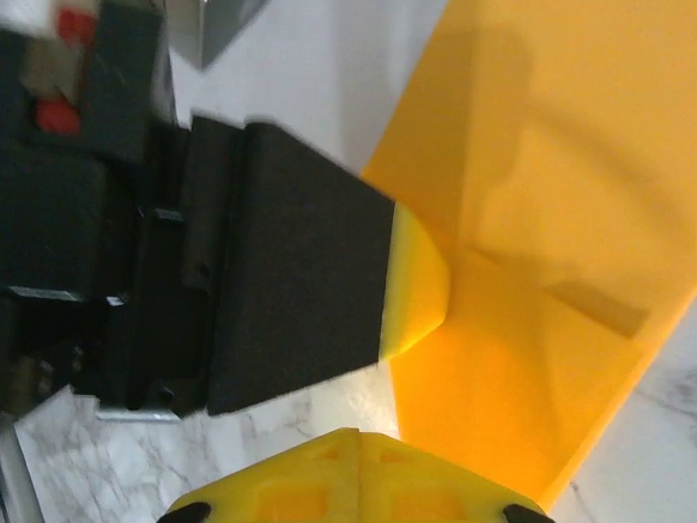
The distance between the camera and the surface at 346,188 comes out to 9.9 cm.
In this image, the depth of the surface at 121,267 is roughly 8.1 cm.
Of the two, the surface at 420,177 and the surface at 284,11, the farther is the surface at 284,11.
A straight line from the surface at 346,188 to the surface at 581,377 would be 7.2 cm long.
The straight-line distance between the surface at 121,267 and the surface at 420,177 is 9.3 cm.
